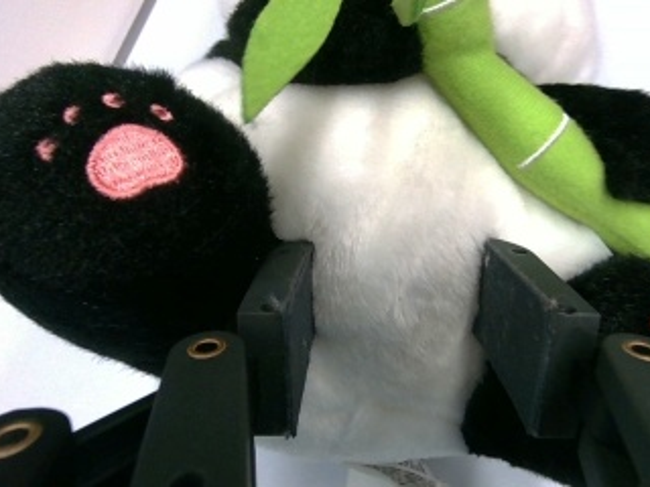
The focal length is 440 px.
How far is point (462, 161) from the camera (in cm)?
9.7
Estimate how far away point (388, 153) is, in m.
0.096
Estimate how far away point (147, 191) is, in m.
0.070
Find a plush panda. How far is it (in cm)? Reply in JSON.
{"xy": [128, 197], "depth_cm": 7.0}
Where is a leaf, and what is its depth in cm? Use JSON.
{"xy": [293, 25], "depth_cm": 8.8}
